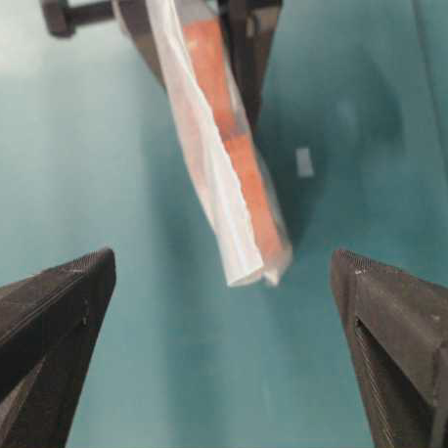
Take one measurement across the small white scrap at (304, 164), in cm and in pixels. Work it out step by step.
Real size ≈ 2.0 cm
Opposite edges: (302, 147), (306, 178)
Size in pixels = √((306 - 302)² + (178 - 147)²) = 31 px
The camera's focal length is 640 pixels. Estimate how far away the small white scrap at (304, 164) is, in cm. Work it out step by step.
Depth = focal length × real size / size in pixels = 640 × 2.0 / 31 = 41.3 cm
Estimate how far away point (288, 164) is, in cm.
39.8
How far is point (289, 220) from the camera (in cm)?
39.2
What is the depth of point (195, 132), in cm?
22.1
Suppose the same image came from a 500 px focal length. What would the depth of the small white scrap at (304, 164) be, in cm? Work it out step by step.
Depth = focal length × real size / size in pixels = 500 × 2.0 / 31 = 32.3 cm
